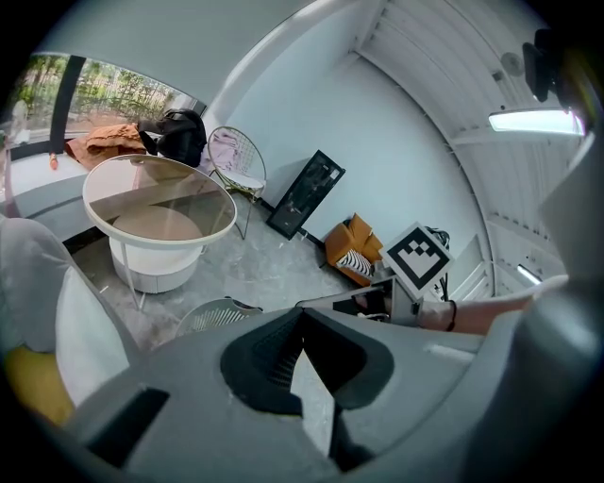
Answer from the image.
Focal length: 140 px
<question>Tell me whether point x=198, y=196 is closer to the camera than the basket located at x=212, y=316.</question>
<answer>nope</answer>
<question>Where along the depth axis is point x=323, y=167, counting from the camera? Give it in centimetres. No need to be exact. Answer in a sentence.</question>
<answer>The camera is separated from point x=323, y=167 by 146cm.</answer>
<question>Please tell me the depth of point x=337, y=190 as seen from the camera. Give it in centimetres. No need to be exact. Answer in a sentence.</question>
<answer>Point x=337, y=190 appears at a camera distance of 192cm.</answer>
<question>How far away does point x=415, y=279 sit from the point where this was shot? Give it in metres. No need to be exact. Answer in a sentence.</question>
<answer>Measured from the camera, point x=415, y=279 is 0.11m away.</answer>
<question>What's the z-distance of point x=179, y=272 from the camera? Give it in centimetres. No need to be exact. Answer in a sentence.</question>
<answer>The camera is separated from point x=179, y=272 by 49cm.</answer>
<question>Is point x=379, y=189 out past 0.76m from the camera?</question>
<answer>yep</answer>
